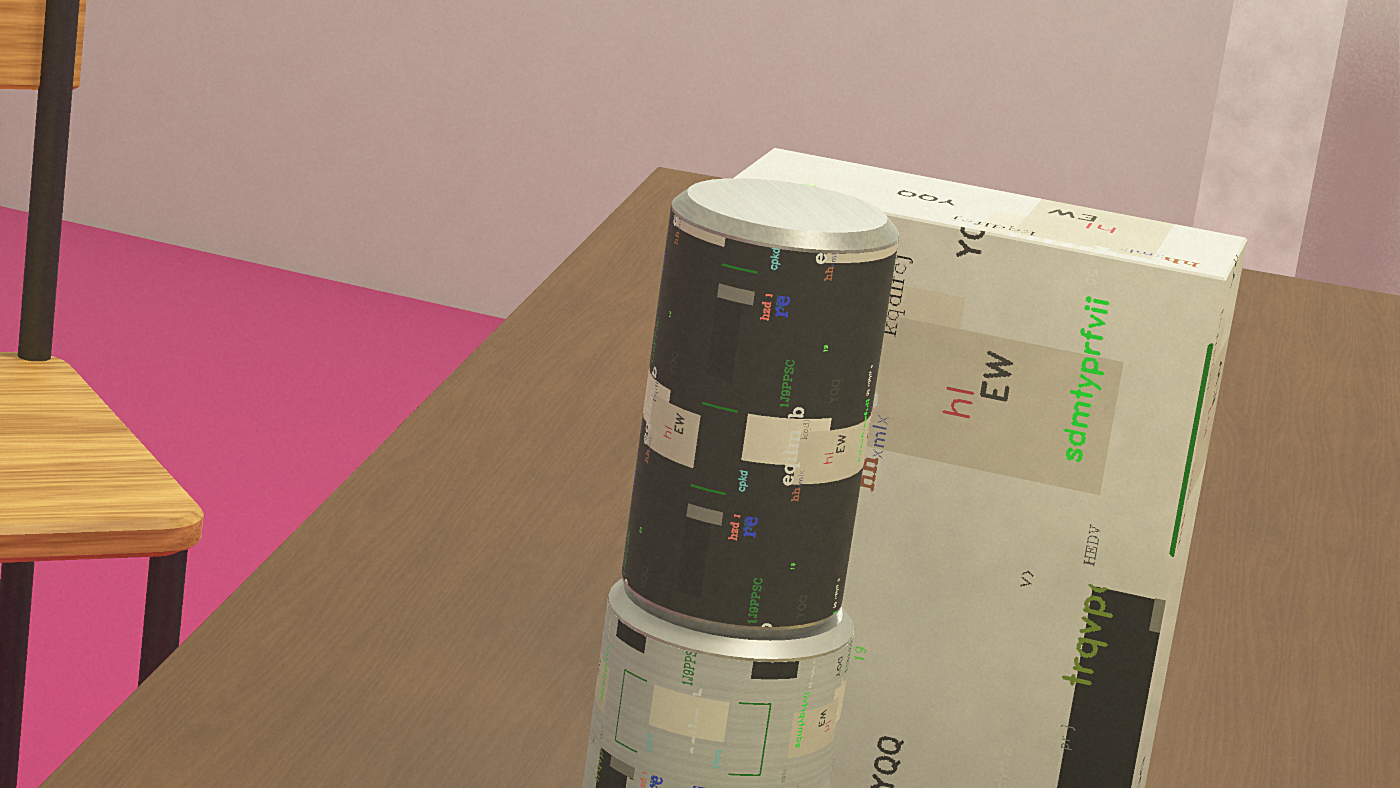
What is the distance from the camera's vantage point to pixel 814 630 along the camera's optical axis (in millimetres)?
973

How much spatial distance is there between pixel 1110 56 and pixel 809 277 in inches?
140.26

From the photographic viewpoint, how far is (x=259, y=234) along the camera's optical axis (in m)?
4.89

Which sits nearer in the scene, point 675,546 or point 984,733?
point 675,546

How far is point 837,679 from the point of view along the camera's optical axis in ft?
3.21

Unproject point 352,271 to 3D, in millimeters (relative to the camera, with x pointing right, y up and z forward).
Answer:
(-508, 179, 4856)

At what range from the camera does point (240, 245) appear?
490.5cm

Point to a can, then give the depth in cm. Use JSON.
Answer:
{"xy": [758, 405], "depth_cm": 93.5}

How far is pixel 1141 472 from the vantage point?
1066mm

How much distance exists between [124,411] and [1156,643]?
3205 millimetres

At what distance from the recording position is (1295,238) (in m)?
3.68

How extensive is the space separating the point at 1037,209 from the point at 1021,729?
0.17 metres

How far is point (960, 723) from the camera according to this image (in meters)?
1.10

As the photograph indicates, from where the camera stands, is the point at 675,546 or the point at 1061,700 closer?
the point at 675,546

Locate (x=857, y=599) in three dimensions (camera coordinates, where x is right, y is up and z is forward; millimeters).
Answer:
(52, -68, 1102)

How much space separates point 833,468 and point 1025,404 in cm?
13.8

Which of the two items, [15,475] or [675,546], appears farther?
[15,475]

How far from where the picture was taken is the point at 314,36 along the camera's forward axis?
4.79 m
